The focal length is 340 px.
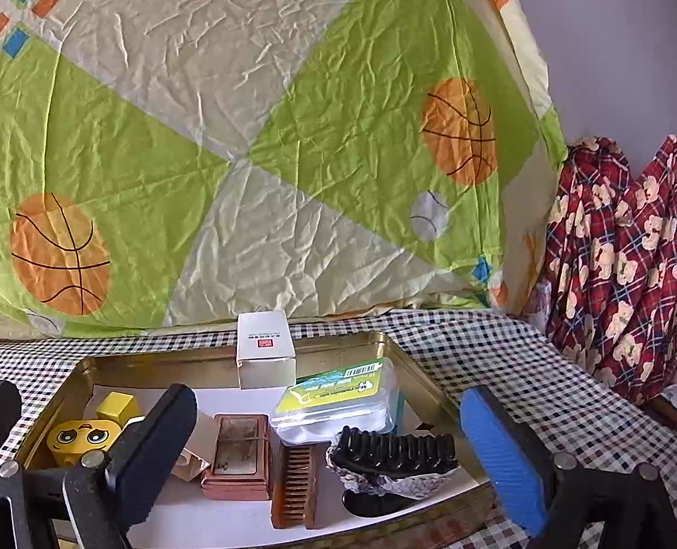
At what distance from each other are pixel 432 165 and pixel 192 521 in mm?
464

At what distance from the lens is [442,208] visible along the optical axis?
1.488 ft

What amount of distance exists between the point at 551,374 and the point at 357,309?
26.2 centimetres

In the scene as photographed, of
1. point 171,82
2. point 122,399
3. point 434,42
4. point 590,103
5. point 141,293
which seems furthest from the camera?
point 590,103

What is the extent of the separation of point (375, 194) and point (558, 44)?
0.53 metres

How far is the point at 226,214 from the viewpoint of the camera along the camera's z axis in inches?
14.65

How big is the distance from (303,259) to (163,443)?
341 millimetres

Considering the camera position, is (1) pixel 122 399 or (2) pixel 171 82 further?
(2) pixel 171 82

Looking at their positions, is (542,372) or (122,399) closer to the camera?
(122,399)

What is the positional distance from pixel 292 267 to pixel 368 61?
0.29 meters

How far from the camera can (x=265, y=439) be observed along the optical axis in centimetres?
21.0

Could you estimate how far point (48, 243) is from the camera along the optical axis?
0.991 feet

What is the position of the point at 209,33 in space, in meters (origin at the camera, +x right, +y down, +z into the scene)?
(-0.150, -0.292, 0.311)

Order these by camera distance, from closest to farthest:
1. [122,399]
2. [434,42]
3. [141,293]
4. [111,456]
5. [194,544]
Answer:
[111,456] < [194,544] < [122,399] < [141,293] < [434,42]

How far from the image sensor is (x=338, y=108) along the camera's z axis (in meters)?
0.38

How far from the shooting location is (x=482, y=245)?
479 millimetres

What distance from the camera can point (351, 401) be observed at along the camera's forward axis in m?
0.19

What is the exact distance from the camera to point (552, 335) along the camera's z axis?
52.7 cm

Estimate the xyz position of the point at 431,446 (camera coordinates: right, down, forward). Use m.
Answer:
(0.052, 0.094, 0.165)

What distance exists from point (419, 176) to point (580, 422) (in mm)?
351

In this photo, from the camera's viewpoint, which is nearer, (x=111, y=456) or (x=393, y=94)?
(x=111, y=456)

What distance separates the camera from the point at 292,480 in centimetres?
17.9

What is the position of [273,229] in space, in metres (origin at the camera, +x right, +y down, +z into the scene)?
(-0.076, -0.053, 0.393)
